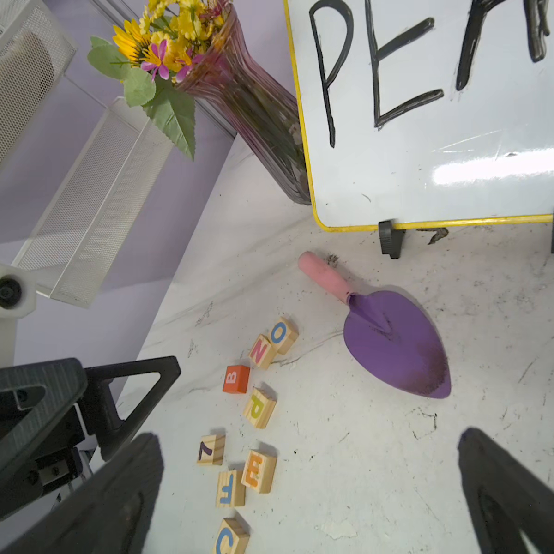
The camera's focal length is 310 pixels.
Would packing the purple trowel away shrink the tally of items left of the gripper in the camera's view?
no
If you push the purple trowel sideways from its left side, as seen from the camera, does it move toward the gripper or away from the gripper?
away from the gripper
